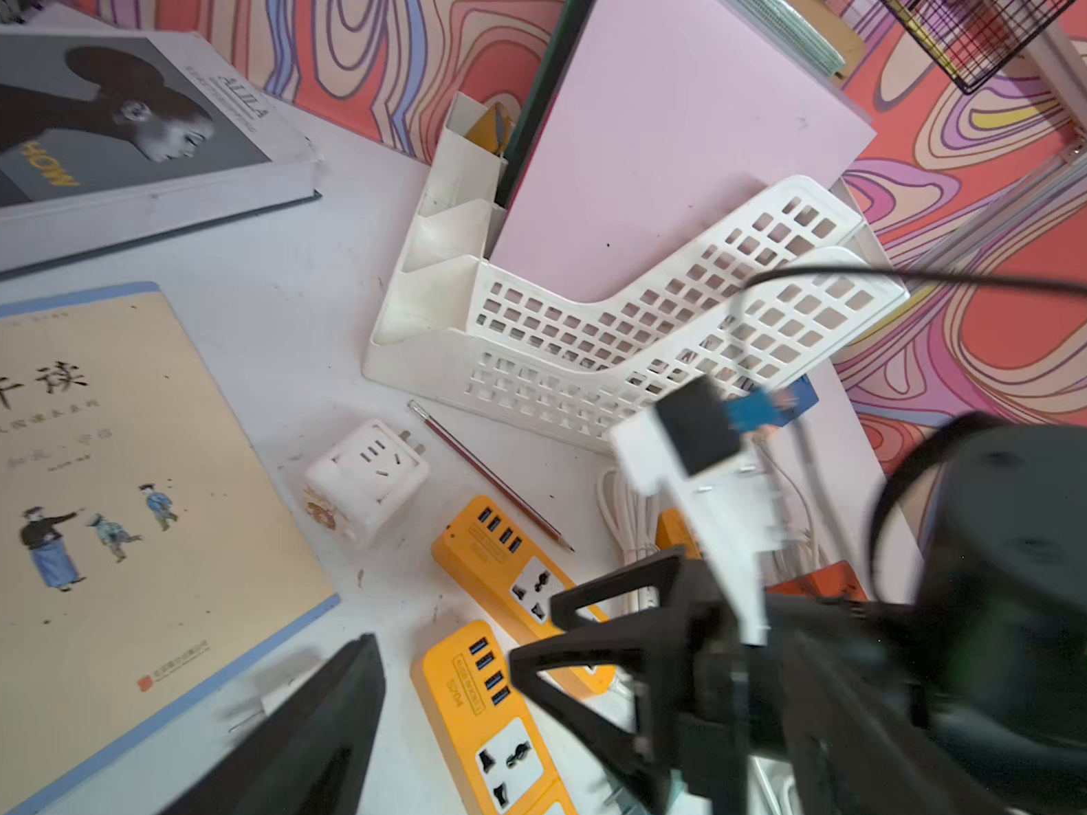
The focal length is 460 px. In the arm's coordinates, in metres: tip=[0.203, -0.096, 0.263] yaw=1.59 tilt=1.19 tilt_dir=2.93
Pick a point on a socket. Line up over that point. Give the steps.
Socket: at (493, 748)
Going straight down, the gripper lands at: (363, 744)
Error right in the image ~ 0.071 m
Error up in the image ~ -0.001 m
Image right, in the arm's axes = (cos(yaw), sin(yaw)) = (cos(1.59), sin(1.59)) = (-0.019, 1.000)
Image up, in the arm's axes = (-sin(yaw), cos(yaw)) = (-1.000, -0.019)
Move = error right * image right + error up * image up = 0.071 * (-0.019, 1.000) + (-0.001) * (-1.000, -0.019) = (0.000, 0.071) m
Goal = tip + move = (0.203, -0.096) + (0.000, 0.071) = (0.203, -0.025) m
Distance to move = sqrt(0.000**2 + 0.071**2) = 0.071 m
Lined up before the move (within 0.02 m)? 0.071 >= 0.02, so no
